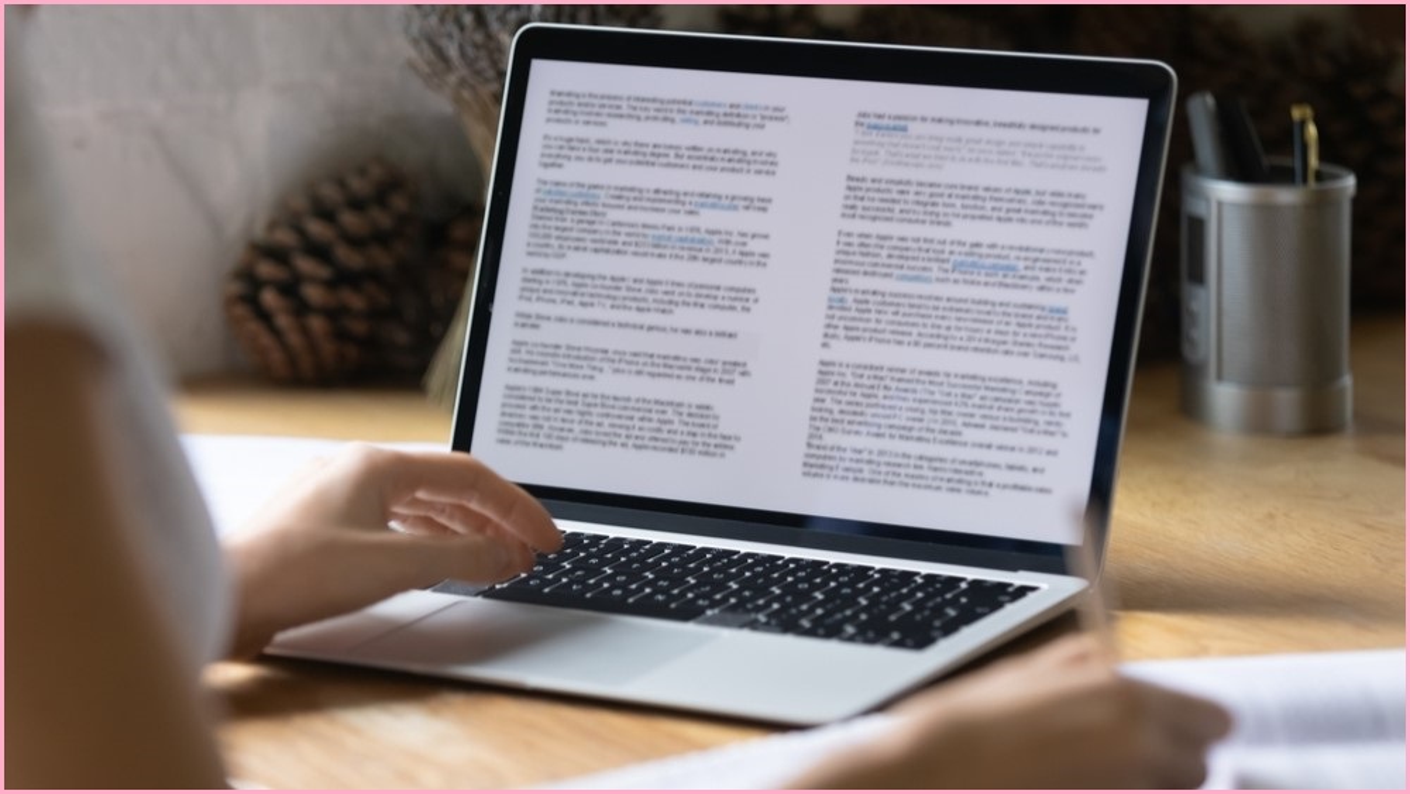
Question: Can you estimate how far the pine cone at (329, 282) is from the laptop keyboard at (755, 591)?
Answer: About 0.59 m, straight-line.

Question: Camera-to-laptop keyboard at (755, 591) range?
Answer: 1.12 m.

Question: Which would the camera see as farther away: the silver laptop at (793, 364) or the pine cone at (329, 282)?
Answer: Looks like the pine cone.

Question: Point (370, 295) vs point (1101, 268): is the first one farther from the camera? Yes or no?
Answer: Yes.

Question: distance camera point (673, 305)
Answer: Maybe 1.23 m.

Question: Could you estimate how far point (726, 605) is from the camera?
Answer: Roughly 1.10 m.

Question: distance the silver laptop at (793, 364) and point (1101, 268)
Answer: Straight line: 0.14 m.

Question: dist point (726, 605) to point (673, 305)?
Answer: I get 0.18 m.

